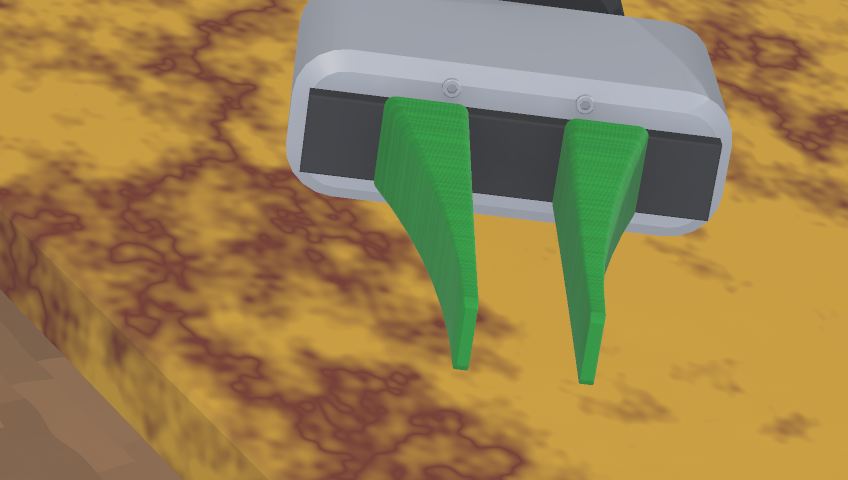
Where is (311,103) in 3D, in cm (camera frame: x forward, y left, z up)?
(68.5, 2.8, 3.4)

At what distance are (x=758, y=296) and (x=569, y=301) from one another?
0.29 metres

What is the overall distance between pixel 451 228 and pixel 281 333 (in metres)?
0.22

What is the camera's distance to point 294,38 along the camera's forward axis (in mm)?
1000

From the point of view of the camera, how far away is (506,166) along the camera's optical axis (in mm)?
693

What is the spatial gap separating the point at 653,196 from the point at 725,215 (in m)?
0.27

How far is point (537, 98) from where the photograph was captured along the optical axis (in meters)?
0.69

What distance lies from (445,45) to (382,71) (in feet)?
0.07

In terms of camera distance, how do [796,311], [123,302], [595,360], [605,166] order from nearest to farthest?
[595,360] → [605,166] → [123,302] → [796,311]

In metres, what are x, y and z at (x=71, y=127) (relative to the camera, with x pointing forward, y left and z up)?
(0.911, 0.117, 0.037)

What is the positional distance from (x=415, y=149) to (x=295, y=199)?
0.25 metres

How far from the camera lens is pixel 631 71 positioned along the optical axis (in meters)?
0.70

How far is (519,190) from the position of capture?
69.5cm

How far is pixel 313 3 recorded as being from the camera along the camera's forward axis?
0.73m

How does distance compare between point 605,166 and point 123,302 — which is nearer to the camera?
point 605,166

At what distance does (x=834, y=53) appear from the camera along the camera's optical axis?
1090 millimetres

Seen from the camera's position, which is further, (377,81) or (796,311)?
(796,311)

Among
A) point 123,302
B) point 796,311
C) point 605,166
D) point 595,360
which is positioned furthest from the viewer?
point 796,311

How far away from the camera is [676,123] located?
69.5cm

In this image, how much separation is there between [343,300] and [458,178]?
215mm

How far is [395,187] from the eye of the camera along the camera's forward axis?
2.218ft

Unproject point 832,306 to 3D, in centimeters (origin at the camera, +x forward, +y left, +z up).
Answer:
(92.0, -13.7, -2.2)
